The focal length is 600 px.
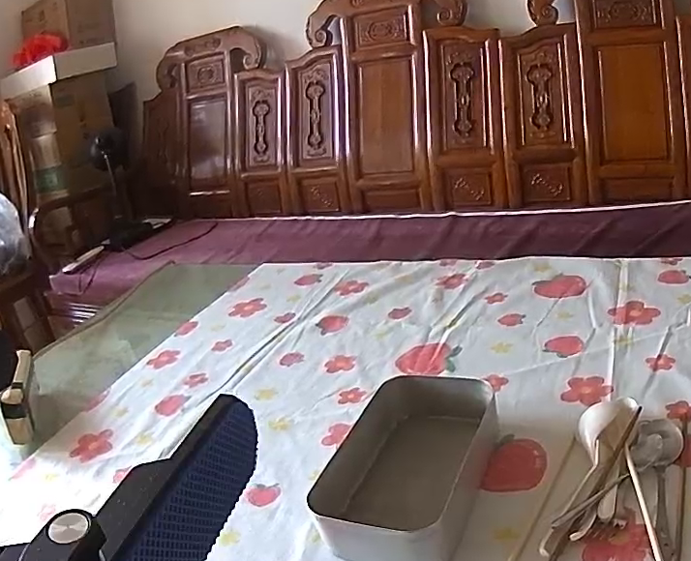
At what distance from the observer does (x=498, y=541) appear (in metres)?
0.447

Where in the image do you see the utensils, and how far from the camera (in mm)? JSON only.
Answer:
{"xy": [623, 484], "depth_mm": 458}

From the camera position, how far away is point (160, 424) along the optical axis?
28.70 inches

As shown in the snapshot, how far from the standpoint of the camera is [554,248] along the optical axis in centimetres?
122.4

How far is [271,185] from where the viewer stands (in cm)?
192.7

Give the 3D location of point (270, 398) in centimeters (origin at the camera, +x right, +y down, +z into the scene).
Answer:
(-9.7, 14.6, 73.0)

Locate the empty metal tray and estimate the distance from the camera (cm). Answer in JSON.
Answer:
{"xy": [405, 473], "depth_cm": 55.2}

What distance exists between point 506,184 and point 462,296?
77.2 centimetres

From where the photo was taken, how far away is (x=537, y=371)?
650 mm

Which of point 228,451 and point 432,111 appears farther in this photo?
point 432,111

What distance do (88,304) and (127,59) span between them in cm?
107.0

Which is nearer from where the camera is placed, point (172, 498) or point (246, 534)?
point (172, 498)

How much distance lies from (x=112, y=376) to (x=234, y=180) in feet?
4.037

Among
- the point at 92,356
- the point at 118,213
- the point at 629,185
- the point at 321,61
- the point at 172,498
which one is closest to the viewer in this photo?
the point at 172,498

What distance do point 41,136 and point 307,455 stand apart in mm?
1917

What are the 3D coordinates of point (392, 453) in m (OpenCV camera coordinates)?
(0.042, 0.174, 0.584)

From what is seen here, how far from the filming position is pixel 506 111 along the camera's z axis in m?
1.505

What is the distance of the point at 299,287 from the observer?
104.3 cm

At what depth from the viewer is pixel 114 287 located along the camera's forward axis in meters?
1.638
